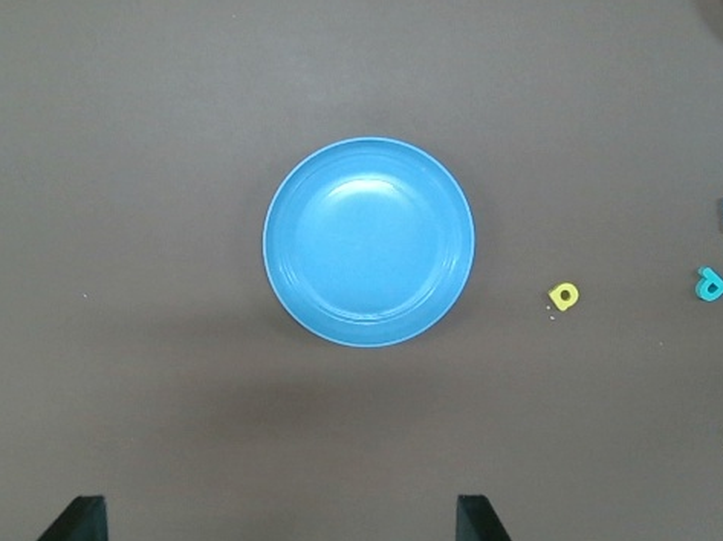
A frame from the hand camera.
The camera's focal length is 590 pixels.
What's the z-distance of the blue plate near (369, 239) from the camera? 57.0cm
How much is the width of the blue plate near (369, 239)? 19.6cm
